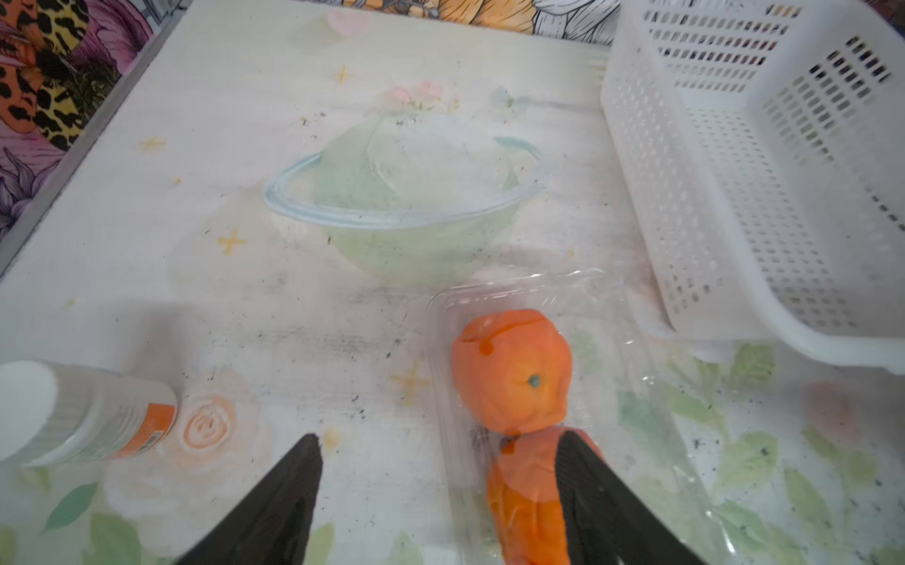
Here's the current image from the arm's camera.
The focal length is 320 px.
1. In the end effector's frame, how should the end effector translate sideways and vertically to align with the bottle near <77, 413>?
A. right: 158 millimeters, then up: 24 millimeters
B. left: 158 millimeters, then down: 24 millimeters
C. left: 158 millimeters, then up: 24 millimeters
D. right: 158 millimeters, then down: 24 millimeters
B
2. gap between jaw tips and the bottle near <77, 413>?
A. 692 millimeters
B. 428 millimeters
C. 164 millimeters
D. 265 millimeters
C
